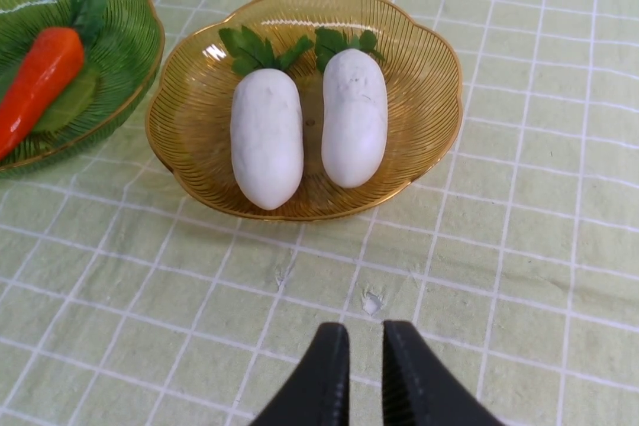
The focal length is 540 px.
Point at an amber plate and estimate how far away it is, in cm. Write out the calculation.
Pixel: (191, 102)
Edge pixels: (148, 110), (462, 110)
Apparent span = 462 - 148 = 314 px
True span ~ 24.4 cm
Distance = focal length * true span / apparent span = 540 * 24.4 / 314 = 42.0 cm
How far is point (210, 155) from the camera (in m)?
0.44
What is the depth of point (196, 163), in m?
0.43
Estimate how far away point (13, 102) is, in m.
0.45
